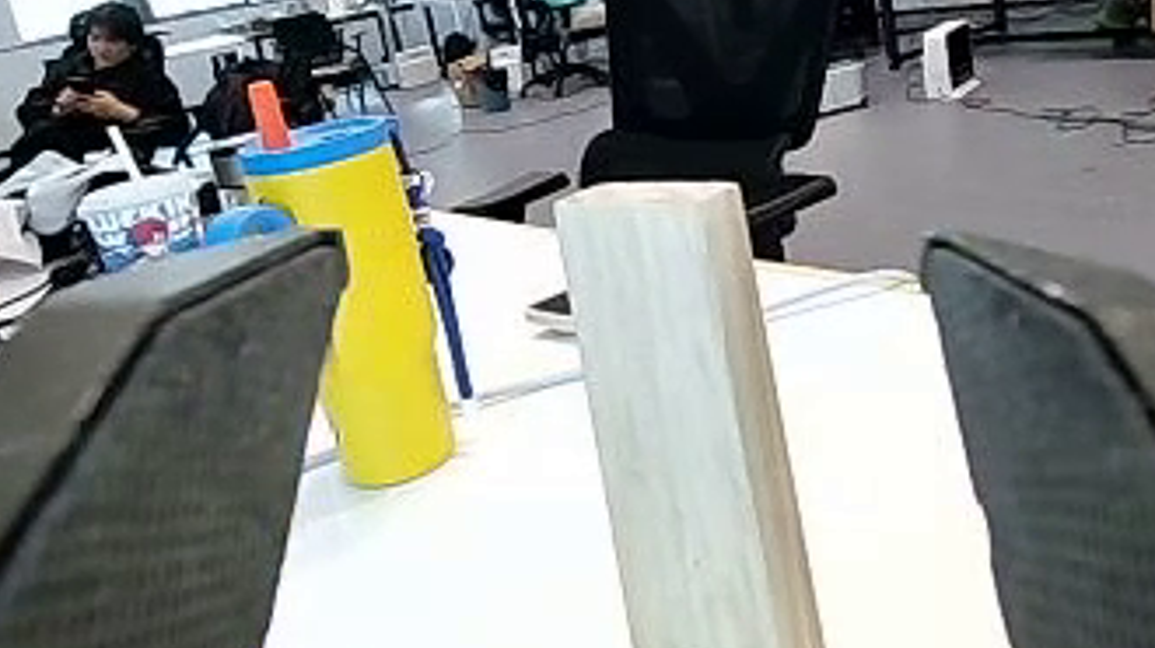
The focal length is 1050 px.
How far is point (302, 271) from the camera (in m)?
0.09
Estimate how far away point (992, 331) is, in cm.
8.4
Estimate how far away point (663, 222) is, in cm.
19.6
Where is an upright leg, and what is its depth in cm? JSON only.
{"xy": [712, 604], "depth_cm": 19.9}
